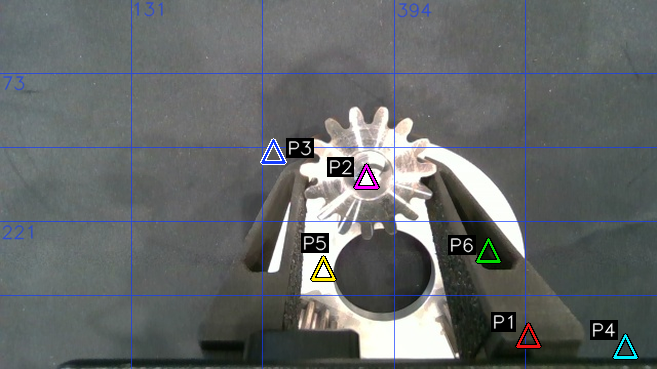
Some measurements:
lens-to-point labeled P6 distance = 8.4cm
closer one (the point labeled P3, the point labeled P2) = The point labeled P2
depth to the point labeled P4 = 17.5cm
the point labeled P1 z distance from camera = 6.2cm
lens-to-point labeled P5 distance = 16.8cm
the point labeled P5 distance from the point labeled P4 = 16.5cm
